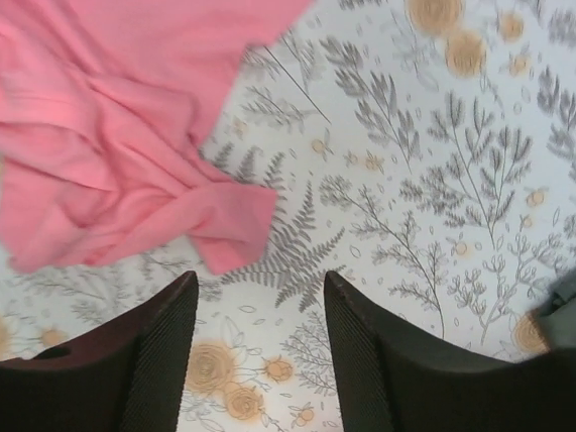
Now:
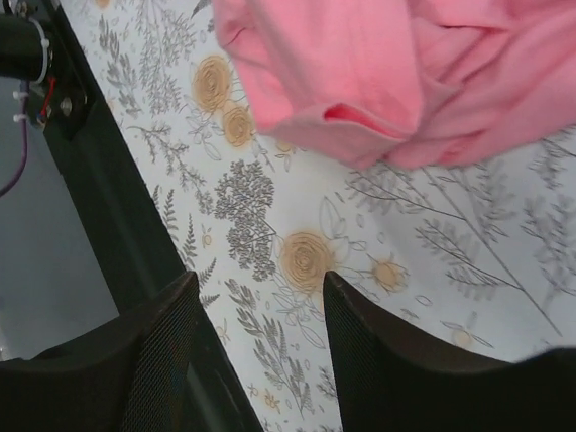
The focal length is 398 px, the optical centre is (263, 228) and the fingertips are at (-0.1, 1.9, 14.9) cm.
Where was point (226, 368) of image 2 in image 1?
out of view
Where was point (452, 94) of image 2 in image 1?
[88, 229]
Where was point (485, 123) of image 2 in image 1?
[111, 243]
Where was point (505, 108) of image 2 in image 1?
[123, 234]
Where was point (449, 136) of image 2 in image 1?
[91, 249]
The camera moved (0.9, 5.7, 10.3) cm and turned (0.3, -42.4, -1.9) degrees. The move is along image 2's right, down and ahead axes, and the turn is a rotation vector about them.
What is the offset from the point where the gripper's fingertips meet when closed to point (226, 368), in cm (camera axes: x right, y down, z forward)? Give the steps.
In image 1: out of view, so can't triangulate
Depth by eye ≈ 31.3 cm
Right of the camera = (x - centre x) × depth / focal length = (226 - 263) × 31.3 / 398 = -2.9 cm
Down from the camera = (y - centre y) × depth / focal length = (368 - 228) × 31.3 / 398 = 11.0 cm
Offset = (right, down, depth) - fingertips = (-2.9, 11.0, 31.3) - (-0.1, 1.9, 14.9) = (-2.8, 9.1, 16.4) cm
If I closed now, would that point be between the fingertips? no
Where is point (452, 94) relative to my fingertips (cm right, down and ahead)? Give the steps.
In image 1: (88, 229)
Lens distortion: small
Corrected for the turn = (88, 229) rotated by (-0.3, 42.4, 1.9) degrees = (397, 231)
Parallax in y = 231 - 94 = 137 px
Pixels from centre = 231 - 228 = 3 px
Depth = (focal length × move down - pixels from centre × move ahead) / parallax = (398 × 5.7 - 3 × 10.3) / 137 = (2268.6 - 30.9) / 137 = 2237.7 / 137 = 16.3 cm
Right of the camera = (x - centre x) × depth / focal length = (452 - 263) × 16.3 / 398 = 7.7 cm
Down from the camera = (y - centre y) × depth / focal length = (94 - 228) × 16.3 / 398 = -5.5 cm
Offset = (right, down, depth) - fingertips = (7.7, -5.5, 16.3) - (-0.1, 1.9, 14.9) = (7.8, -7.4, 1.4) cm
If I closed now, would that point be between the fingertips? no
